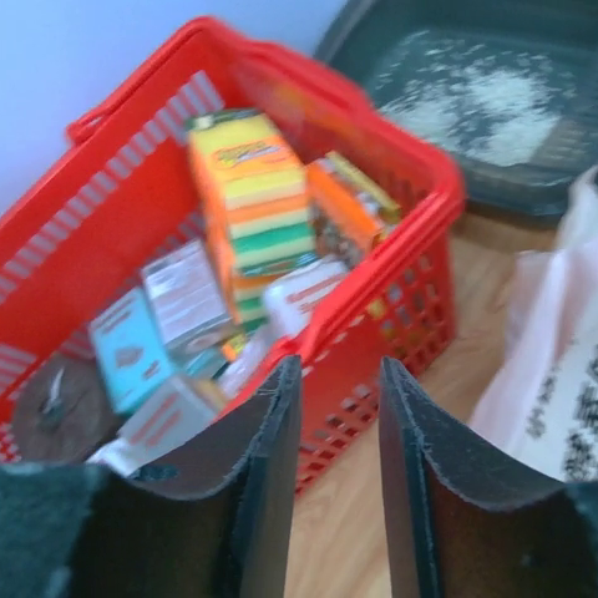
the bag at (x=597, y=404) distance from viewpoint (m) = 0.258
TCP lateral offset to the bag (m) = right 0.123
